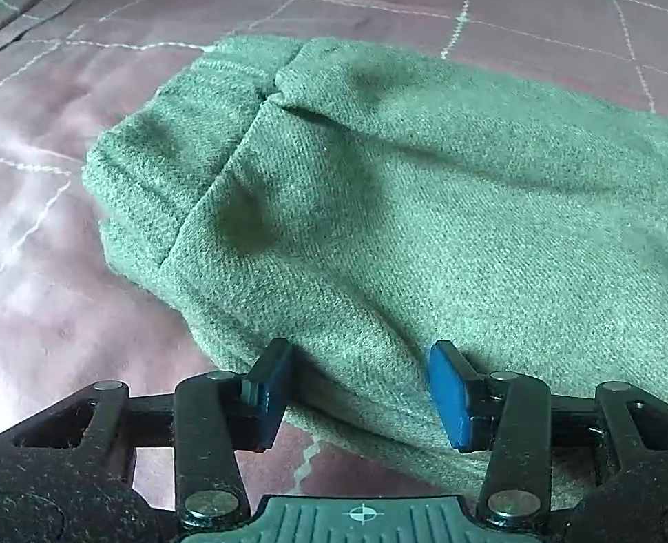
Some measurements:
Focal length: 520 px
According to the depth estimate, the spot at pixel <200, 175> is 16 cm from the camera.
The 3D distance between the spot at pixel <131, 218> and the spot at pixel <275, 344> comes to 6 cm.
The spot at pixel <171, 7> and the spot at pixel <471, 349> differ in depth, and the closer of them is the spot at pixel <471, 349>.
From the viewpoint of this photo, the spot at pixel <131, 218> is 15 cm away.
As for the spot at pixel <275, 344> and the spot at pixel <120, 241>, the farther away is the spot at pixel <120, 241>.
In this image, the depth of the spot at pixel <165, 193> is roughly 15 cm.
